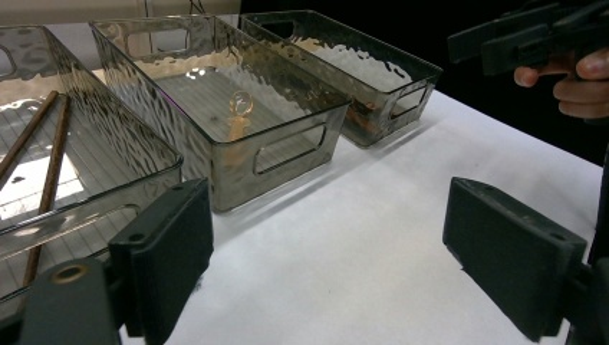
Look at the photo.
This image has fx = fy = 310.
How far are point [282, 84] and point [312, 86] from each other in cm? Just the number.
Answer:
5.1
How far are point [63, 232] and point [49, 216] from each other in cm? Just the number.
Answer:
1.5
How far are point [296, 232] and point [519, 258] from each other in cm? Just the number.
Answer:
20.9
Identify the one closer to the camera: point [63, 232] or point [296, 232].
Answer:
point [63, 232]
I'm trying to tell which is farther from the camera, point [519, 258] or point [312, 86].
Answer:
point [312, 86]
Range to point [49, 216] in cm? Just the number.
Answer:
15.0
